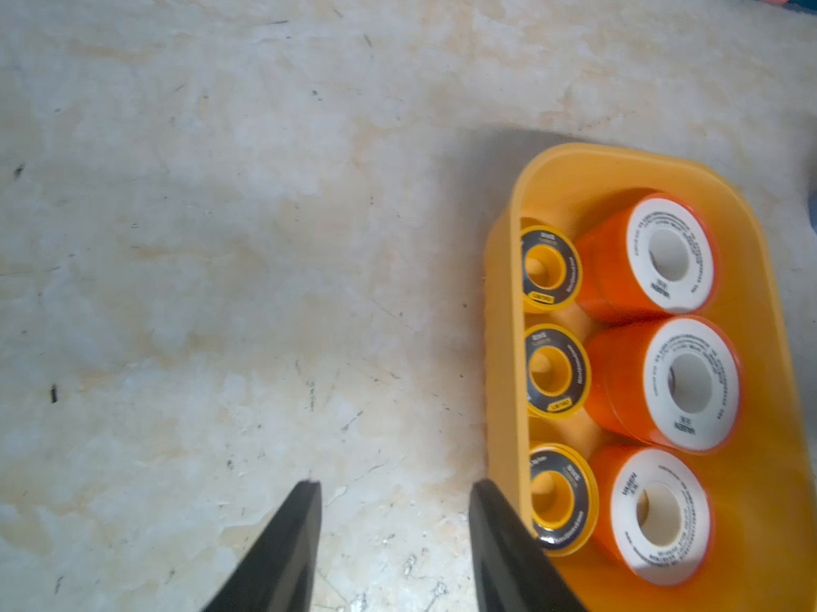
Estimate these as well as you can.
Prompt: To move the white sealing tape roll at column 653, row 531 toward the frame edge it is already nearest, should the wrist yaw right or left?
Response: left

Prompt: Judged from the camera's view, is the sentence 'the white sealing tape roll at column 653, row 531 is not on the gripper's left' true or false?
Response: true

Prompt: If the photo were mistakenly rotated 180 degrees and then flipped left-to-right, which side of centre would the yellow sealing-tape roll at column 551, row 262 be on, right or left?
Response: right

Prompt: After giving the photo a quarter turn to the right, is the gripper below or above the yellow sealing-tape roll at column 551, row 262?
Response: above

